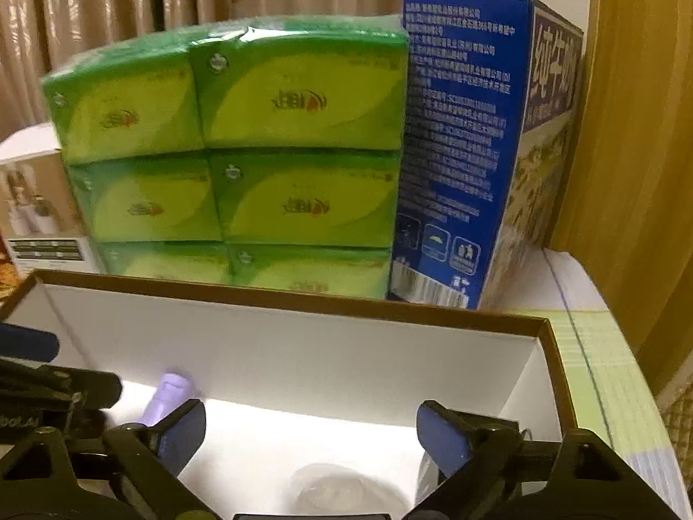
**Question:** Which is nearer in depth, the box located at (273, 196) or the blue carton?
**Answer:** Weighing the box located at (273, 196) against the blue carton for camera distance, the nearer is the blue carton.

**Question:** Tell me the actual length of the box located at (273, 196). (in centimetres)
**Answer:** Based on the photo, the length of the box located at (273, 196) is estimated at 13.0 centimetres.

